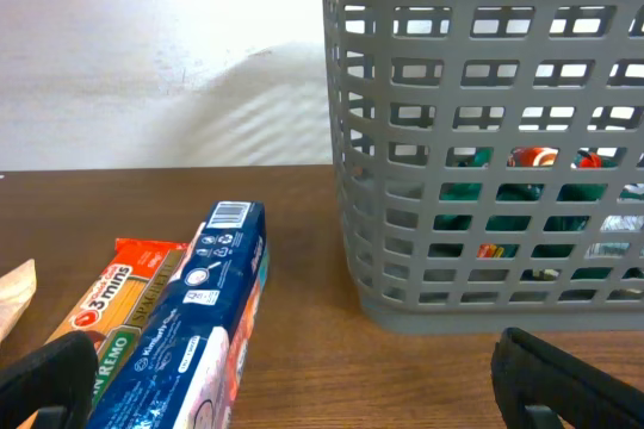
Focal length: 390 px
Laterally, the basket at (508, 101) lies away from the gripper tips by 10.1cm to the right.
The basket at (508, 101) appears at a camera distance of 19.1cm.
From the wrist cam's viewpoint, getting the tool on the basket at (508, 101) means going up.
